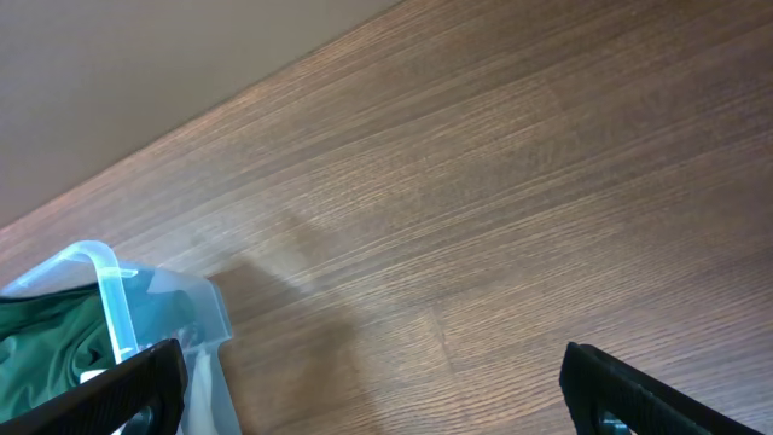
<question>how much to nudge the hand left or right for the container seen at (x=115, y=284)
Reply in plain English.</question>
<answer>Probably 0.126 m to the left.</answer>
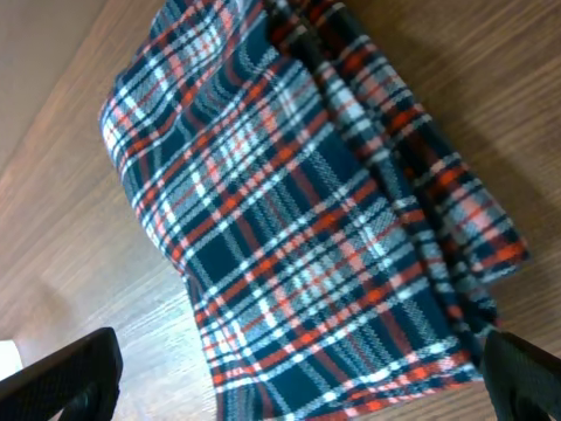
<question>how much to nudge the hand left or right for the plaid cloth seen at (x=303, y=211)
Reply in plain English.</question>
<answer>Probably 0.004 m to the left.</answer>
